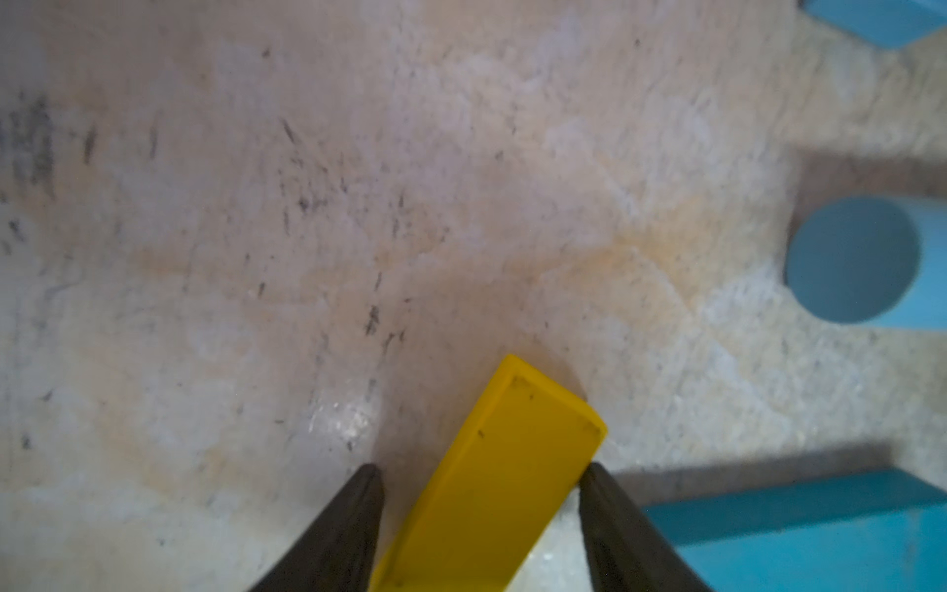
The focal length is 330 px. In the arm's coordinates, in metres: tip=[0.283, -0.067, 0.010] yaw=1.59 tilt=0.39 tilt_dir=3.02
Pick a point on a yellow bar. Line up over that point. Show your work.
Yellow bar: at (517, 440)
Spot straight below the gripper: (479, 480)
Offset right in the picture ≈ 0.009 m
Offset up in the picture ≈ 0.015 m
Picture right, in the arm's axes = (cos(yaw), sin(yaw)) = (cos(1.59), sin(1.59)) = (-0.019, 1.000)
Picture up, in the arm's axes = (-sin(yaw), cos(yaw)) = (-1.000, -0.019)
Move = offset right · picture right + offset up · picture up = 0.009 · (-0.019, 1.000) + 0.015 · (-1.000, -0.019) = (-0.015, 0.009) m
Goal = tip + move = (0.283, -0.067) + (-0.015, 0.009) = (0.268, -0.058) m
Distance to move = √((-0.015)² + 0.009²) = 0.017 m
Lined up before moving (within 0.02 m)? 0.017 < 0.02, so yes
